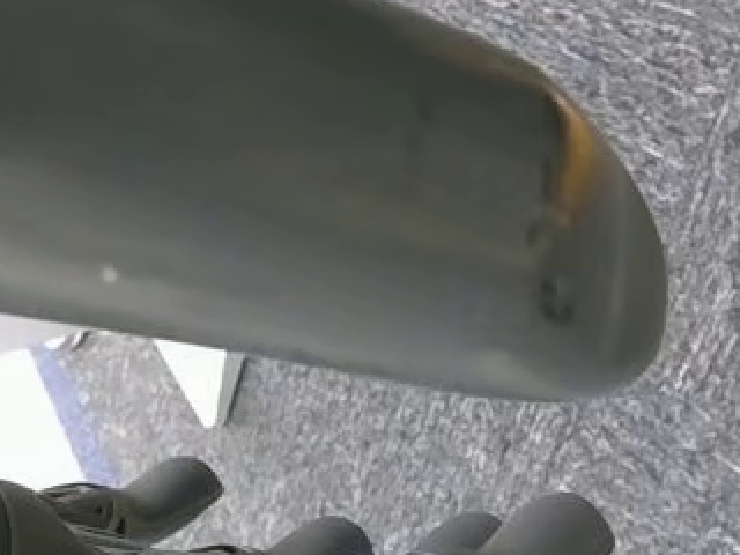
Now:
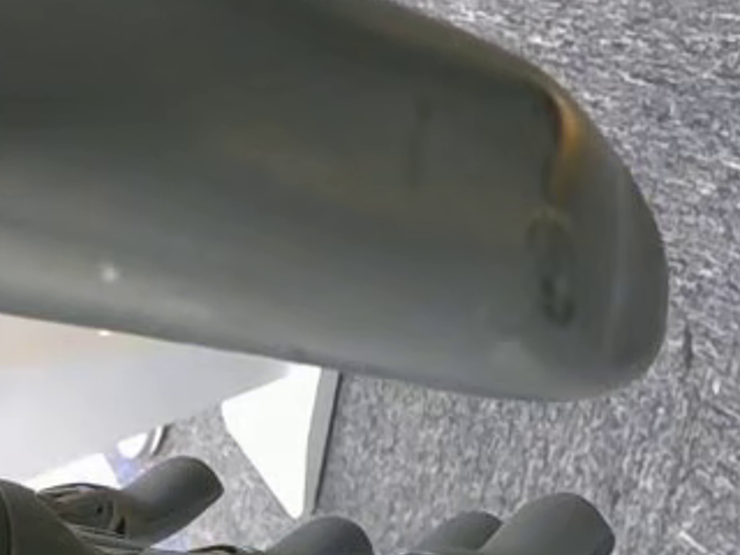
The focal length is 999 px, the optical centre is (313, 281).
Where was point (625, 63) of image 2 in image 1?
[564, 35]
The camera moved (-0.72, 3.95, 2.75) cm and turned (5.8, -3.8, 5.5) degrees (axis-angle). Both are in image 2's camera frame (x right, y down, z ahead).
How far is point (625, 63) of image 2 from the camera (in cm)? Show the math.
In image 1: (564, 35)
Lens distortion: small
Corrected for the turn = (564, 35) rotated by (-5.8, 3.8, -5.5) degrees = (610, 111)
Disparity in y = 111 − 63 = 48 px
Pixels from centre = 111 − 281 = -170 px
Depth = (focal length × move down − pixels from centre × move ahead) ÷ disparity = (999 × 3.95 − (-170) × 2.75) ÷ 48 = (3946.05 − (-467.5)) ÷ 48 = 4413.55 ÷ 48 = 91.9 cm
